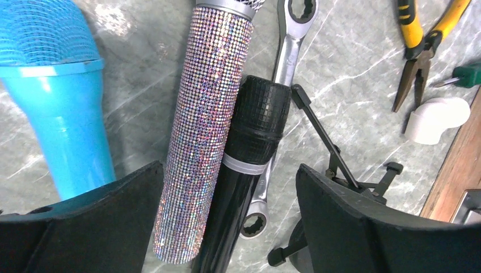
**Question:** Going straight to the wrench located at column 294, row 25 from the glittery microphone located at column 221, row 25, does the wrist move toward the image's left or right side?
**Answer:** Right

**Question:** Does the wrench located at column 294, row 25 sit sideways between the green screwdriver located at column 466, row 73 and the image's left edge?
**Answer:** Yes

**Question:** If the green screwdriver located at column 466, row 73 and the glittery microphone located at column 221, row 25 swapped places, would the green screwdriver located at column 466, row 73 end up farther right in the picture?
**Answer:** No

